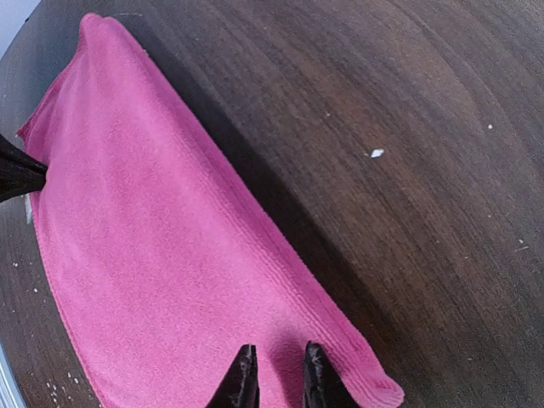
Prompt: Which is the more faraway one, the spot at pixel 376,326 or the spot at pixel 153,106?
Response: The spot at pixel 153,106 is deeper.

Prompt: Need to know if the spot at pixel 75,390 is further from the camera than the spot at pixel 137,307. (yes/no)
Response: Yes.

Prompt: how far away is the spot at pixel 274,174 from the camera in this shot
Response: Looks like 12.3 cm.

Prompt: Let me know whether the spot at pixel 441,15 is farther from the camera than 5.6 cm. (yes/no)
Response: Yes.

